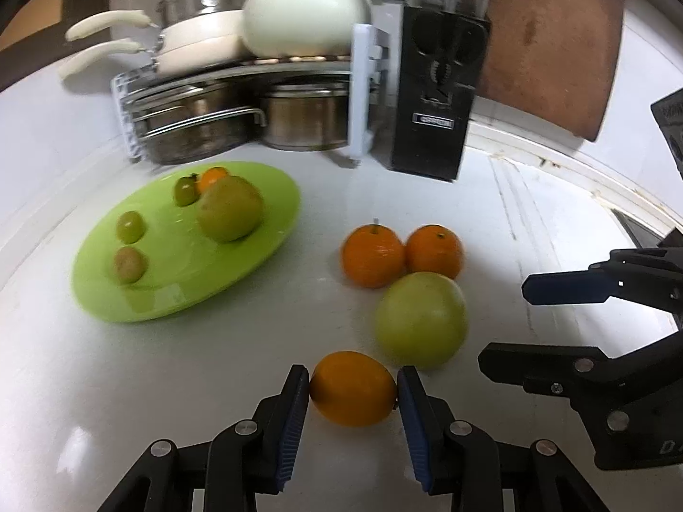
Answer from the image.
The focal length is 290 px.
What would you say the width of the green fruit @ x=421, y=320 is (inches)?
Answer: 1.8 inches
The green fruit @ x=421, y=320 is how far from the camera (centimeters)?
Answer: 13.0 centimeters
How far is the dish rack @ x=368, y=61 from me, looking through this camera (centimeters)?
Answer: 22.0 centimeters
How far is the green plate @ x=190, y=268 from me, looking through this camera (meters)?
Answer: 0.189 meters
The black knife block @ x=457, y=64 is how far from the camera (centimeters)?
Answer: 20.0 centimeters
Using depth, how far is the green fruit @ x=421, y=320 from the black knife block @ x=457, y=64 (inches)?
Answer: 10.0 inches
